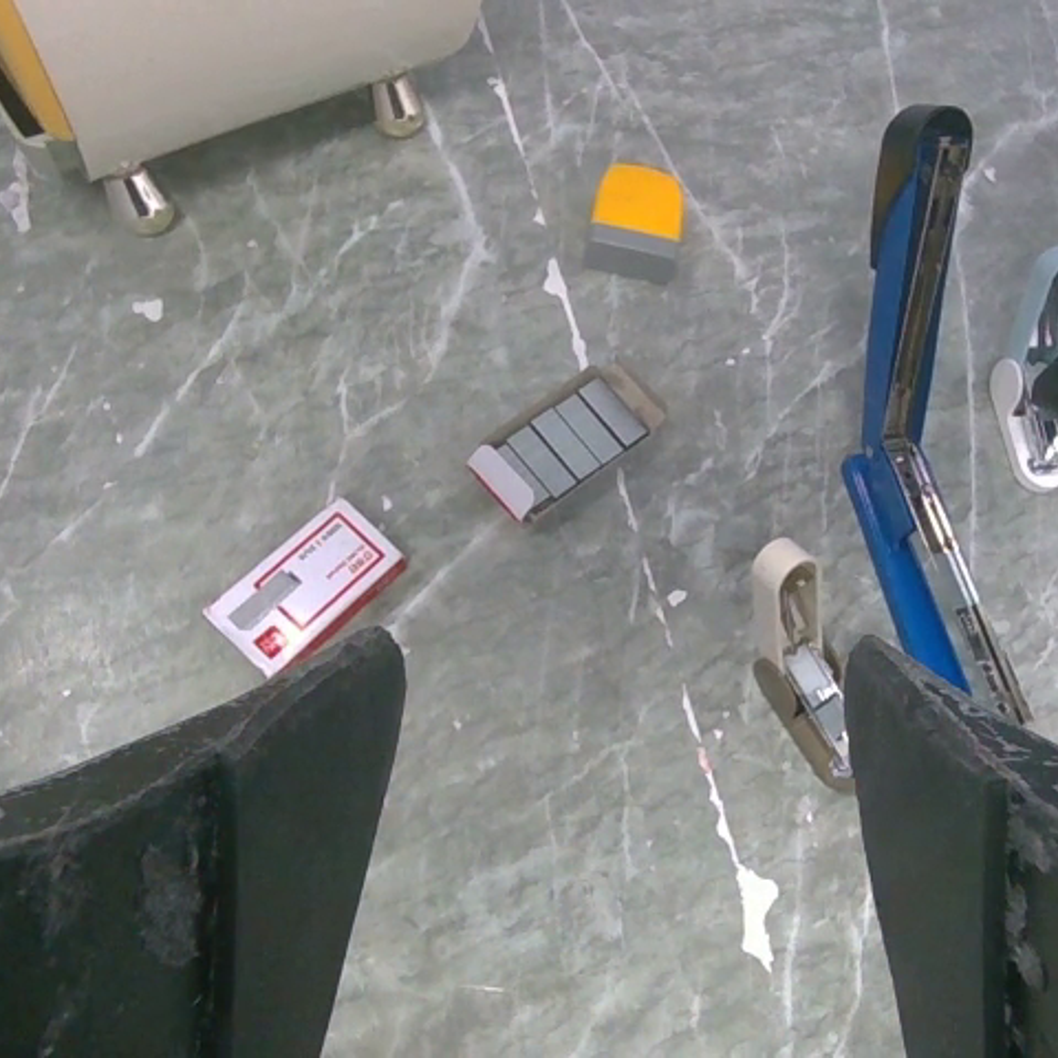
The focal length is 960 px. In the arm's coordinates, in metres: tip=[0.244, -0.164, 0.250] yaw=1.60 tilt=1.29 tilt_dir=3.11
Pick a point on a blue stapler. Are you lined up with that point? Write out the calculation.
Blue stapler: at (904, 519)
Spot straight below the gripper: (512, 814)
Error right in the picture ≈ 0.161 m
Error up in the picture ≈ 0.127 m
Picture right, in the arm's axes = (cos(yaw), sin(yaw)) = (cos(1.60), sin(1.60)) = (-0.029, 1.000)
Picture up, in the arm's axes = (-sin(yaw), cos(yaw)) = (-1.000, -0.029)
Move = error right × picture right + error up × picture up = 0.161 × (-0.029, 1.000) + 0.127 × (-1.000, -0.029) = (-0.132, 0.157) m
New position = tip + move = (0.244, -0.164) + (-0.132, 0.157) = (0.112, -0.007) m
Distance to move = √((-0.132)² + 0.157²) = 0.205 m
Lined up (within 0.02 m)? 0.205 ≥ 0.02, so no
